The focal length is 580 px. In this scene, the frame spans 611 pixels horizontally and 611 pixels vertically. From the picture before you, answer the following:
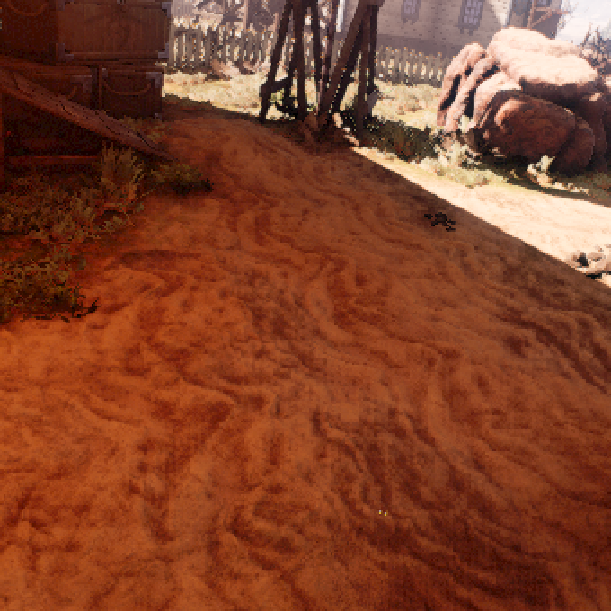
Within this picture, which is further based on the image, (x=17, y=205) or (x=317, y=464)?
(x=17, y=205)

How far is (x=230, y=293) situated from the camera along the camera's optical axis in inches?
166

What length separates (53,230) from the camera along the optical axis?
4.60 m

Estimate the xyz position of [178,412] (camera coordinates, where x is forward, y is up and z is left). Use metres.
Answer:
(3.07, -0.51, 0.63)

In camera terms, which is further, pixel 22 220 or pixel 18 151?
pixel 18 151

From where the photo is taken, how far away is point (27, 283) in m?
3.80

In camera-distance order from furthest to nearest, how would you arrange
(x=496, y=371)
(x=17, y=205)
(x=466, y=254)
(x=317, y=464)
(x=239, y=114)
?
(x=239, y=114), (x=466, y=254), (x=17, y=205), (x=496, y=371), (x=317, y=464)

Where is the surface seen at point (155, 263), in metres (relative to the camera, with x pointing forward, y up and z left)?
(4.48, 0.35, 1.14)

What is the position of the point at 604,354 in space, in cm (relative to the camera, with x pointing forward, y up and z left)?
(412, -33, -215)

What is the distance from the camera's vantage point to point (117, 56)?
24.1 feet

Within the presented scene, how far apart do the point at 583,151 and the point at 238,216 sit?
585 cm

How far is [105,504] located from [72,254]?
237 centimetres

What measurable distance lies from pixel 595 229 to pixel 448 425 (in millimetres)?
4495

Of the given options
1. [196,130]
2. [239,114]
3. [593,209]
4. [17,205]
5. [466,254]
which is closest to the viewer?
[17,205]

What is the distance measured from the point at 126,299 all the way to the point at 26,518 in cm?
172

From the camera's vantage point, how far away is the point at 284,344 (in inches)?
145

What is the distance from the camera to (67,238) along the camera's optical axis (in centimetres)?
448

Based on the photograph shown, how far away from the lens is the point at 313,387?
3368 millimetres

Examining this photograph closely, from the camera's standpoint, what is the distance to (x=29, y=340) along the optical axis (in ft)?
11.3

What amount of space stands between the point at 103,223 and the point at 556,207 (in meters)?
5.49

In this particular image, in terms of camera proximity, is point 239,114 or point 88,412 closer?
point 88,412

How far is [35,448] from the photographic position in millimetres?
2759

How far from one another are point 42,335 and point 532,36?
10071 mm
